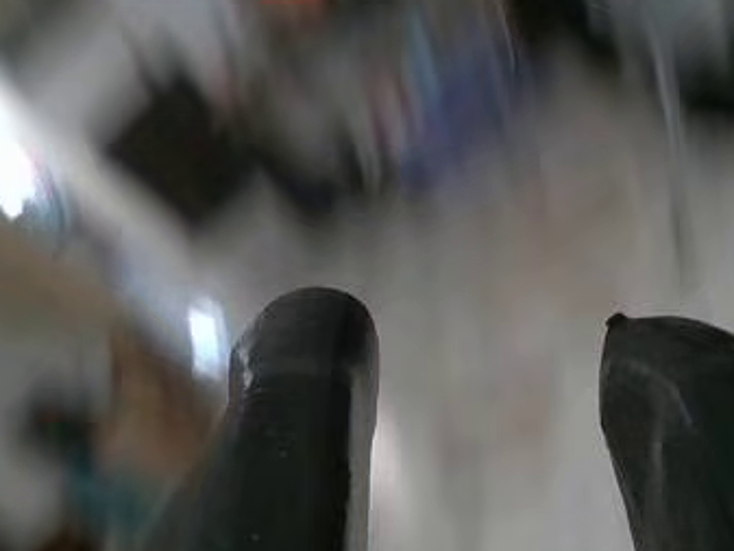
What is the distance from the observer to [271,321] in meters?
0.09

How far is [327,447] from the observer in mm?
67

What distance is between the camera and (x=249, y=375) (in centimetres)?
8.0

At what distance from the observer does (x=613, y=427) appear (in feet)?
0.30
